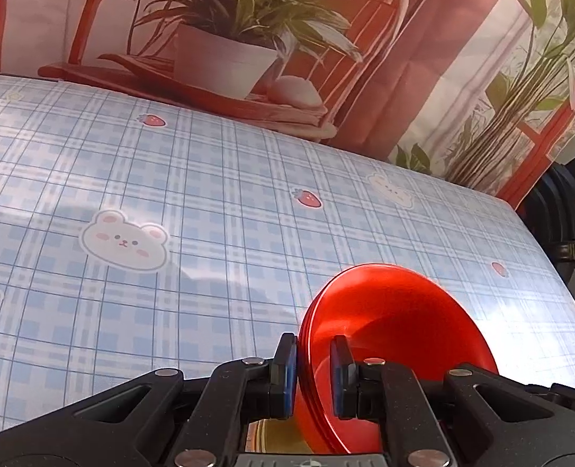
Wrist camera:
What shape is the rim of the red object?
round
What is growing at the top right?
plant
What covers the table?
a light blue checked tablecloth
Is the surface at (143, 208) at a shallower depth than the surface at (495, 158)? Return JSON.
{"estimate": true}
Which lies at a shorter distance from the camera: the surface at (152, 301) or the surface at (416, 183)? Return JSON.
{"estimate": "surface at (152, 301)"}
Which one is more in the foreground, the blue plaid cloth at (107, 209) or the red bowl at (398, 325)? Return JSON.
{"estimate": "red bowl"}
